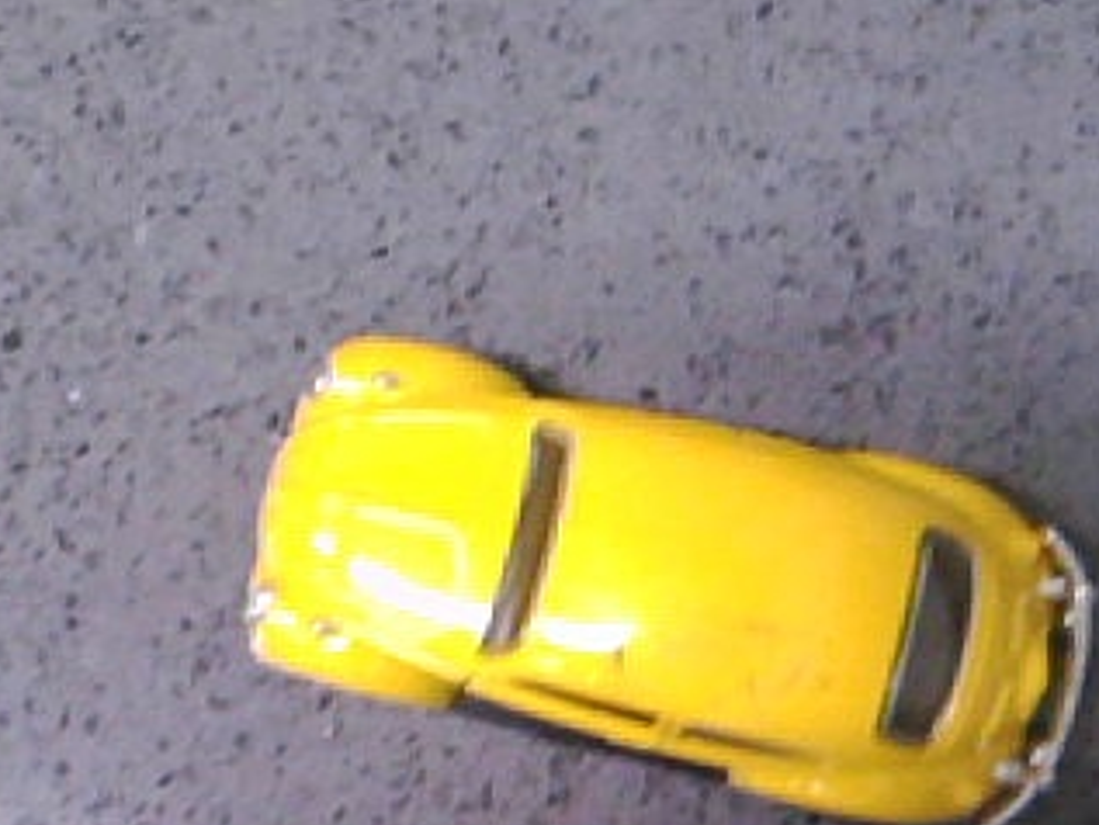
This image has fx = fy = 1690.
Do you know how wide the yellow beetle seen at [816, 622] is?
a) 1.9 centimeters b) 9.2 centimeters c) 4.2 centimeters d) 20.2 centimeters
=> c
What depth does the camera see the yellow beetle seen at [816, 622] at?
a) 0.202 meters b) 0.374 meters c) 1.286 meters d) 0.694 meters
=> a
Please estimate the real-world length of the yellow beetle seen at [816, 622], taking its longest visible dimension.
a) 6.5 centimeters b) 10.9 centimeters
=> b
